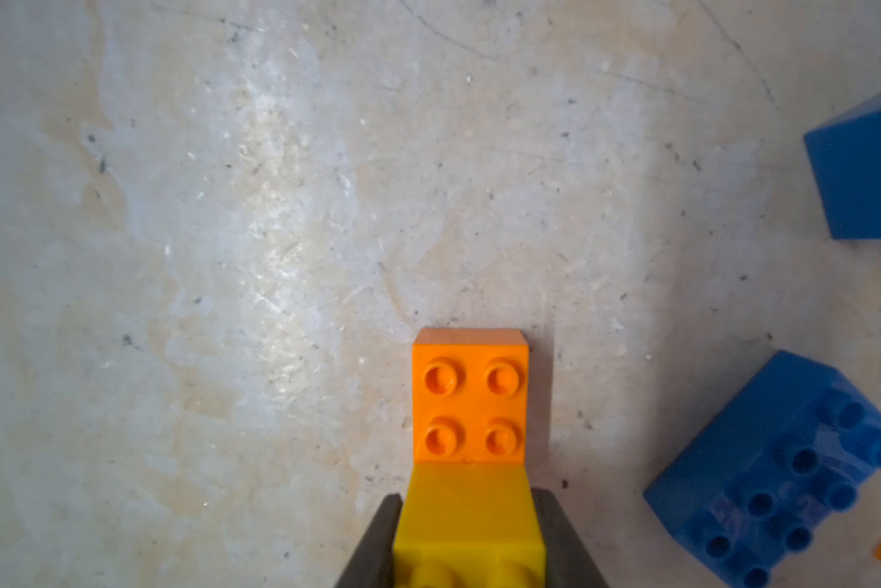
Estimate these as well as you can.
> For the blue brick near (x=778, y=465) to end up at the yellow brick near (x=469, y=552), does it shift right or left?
left
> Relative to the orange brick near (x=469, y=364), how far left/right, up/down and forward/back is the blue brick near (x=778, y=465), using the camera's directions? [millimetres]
right by 86 mm, then down by 27 mm, then forward by 2 mm
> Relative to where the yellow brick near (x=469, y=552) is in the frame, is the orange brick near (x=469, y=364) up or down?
up
